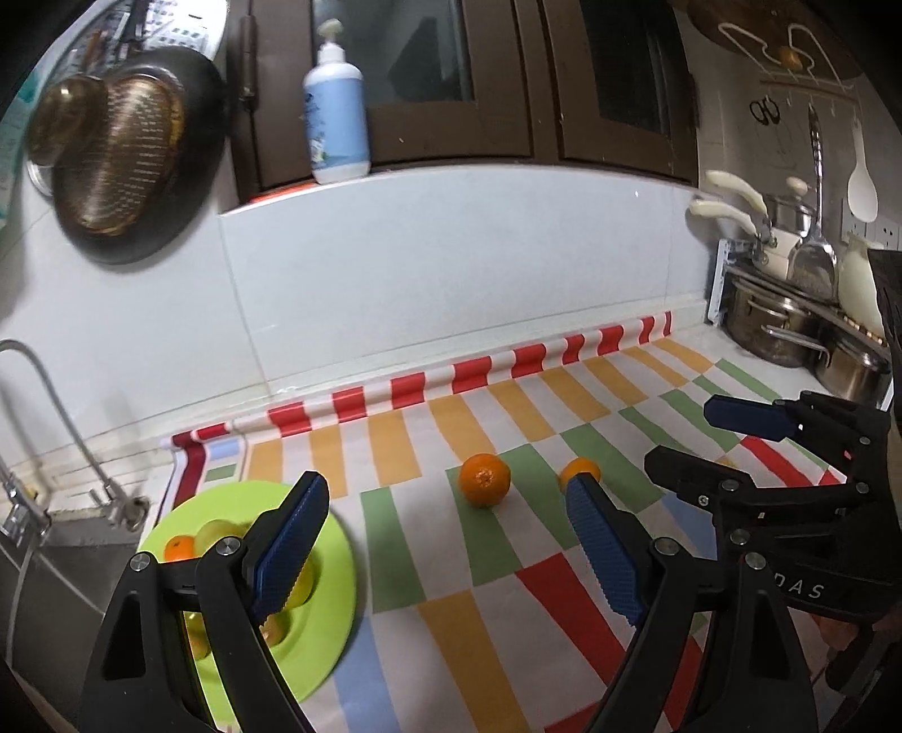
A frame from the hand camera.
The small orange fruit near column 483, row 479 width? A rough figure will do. 40mm
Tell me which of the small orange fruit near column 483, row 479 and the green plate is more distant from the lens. the small orange fruit
